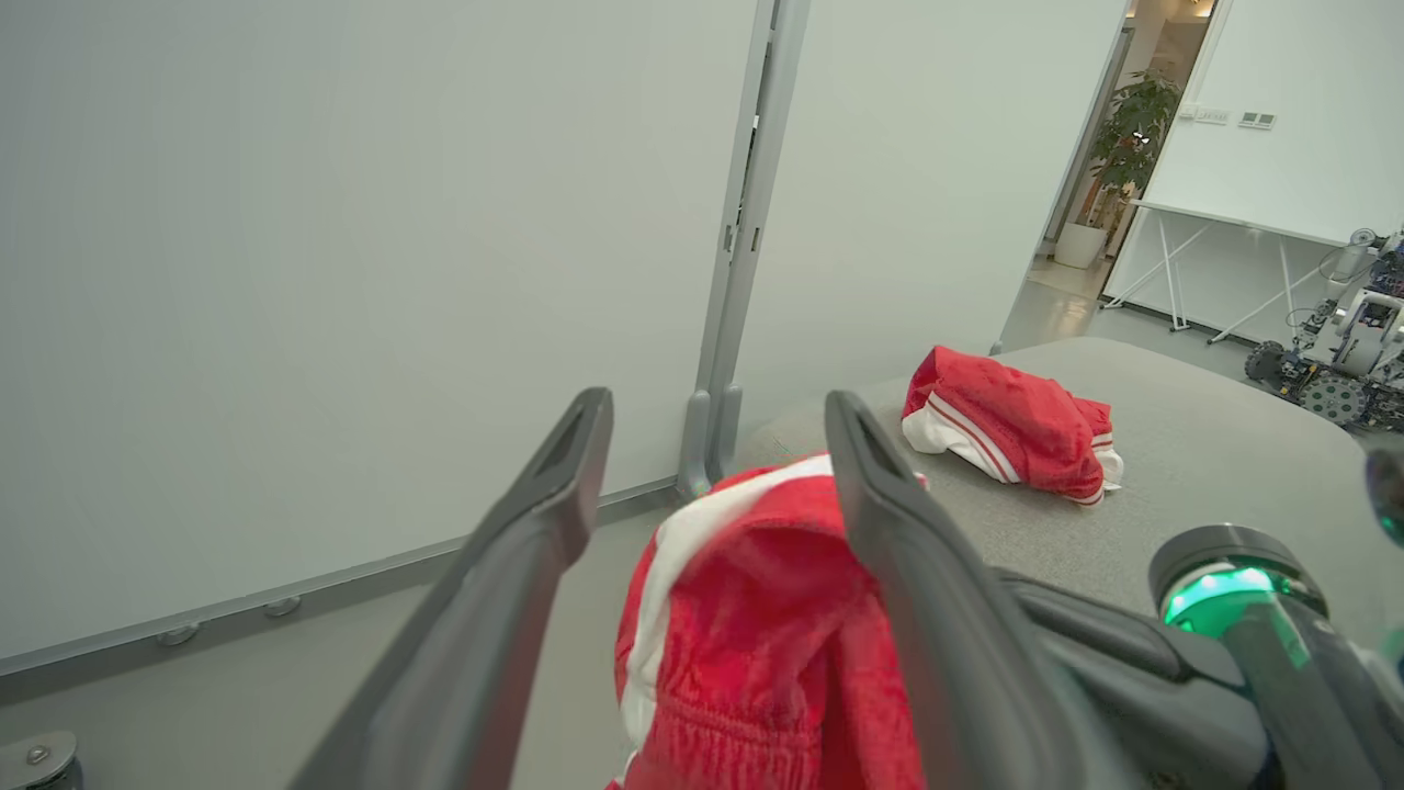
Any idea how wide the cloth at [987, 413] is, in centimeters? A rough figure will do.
10 centimeters
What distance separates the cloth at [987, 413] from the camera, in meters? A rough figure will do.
0.47 meters
